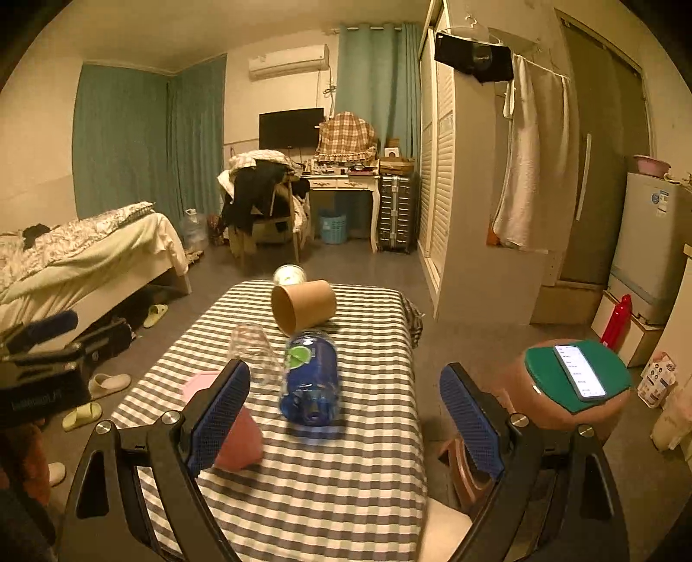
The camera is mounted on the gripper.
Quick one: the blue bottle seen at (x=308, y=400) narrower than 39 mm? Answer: nope
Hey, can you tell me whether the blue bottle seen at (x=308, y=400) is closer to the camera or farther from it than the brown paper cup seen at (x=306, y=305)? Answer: closer
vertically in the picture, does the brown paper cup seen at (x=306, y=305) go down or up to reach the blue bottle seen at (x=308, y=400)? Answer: down
